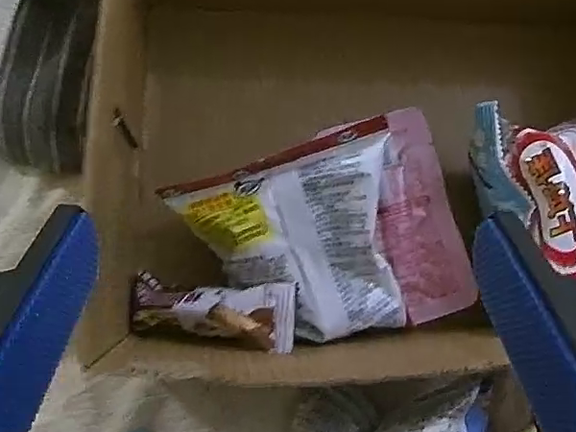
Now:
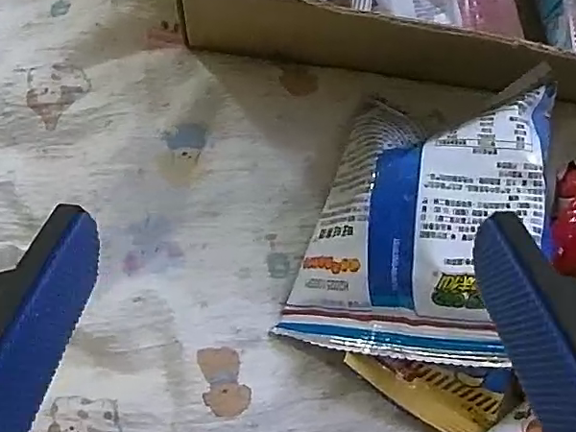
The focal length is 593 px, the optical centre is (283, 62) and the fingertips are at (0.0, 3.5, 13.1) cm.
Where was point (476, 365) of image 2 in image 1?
out of view
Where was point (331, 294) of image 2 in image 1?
out of view
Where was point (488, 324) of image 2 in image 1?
out of view
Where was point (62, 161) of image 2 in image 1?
out of view
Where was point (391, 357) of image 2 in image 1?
out of view
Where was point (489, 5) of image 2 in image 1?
[433, 248]
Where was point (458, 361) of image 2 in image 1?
out of view
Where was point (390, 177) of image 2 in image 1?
out of view
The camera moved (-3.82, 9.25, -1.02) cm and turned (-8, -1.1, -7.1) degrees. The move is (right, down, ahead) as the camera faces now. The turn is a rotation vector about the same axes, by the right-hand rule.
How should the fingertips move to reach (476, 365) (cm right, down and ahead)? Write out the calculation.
Match in image 1: out of view, so can't triangulate
Depth ≈ 17.0 cm
Right of the camera ≈ 6.4 cm
Down from the camera ≈ 10.0 cm
From the fingertips = (right, down, depth) − fingertips = (6.4, 10.0, 17.0) − (0.0, 3.5, 13.1) = (6.4, 6.5, 3.9) cm
Between the fingers? no
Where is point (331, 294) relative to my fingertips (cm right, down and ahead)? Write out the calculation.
Match in image 1: out of view, so can't triangulate
Depth ≈ 20.6 cm
Right of the camera ≈ 1.8 cm
Down from the camera ≈ 8.5 cm
From the fingertips = (right, down, depth) − fingertips = (1.8, 8.5, 20.6) − (0.0, 3.5, 13.1) = (1.8, 5.0, 7.5) cm
Between the fingers? no
